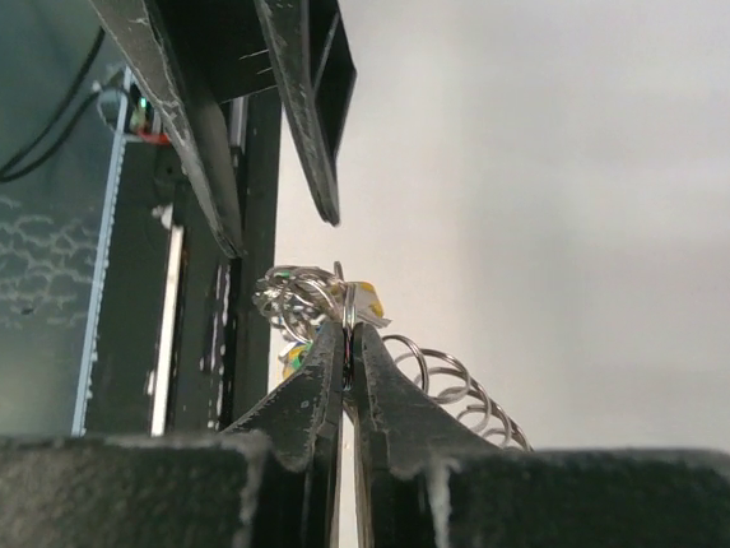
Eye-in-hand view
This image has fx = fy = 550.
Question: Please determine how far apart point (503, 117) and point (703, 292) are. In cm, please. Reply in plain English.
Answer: Roughly 25.1 centimeters in a straight line.

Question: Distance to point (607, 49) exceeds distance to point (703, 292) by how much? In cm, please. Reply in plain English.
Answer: 7.6 centimeters.

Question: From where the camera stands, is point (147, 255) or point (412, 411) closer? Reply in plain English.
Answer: That would be point (412, 411).

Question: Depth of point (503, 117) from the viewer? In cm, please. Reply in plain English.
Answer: Estimated at 55.9 centimeters.

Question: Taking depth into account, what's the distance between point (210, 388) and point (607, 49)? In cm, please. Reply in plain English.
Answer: Just about 53.0 centimeters.

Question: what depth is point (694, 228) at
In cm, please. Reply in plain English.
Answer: 52.5 centimeters or so.

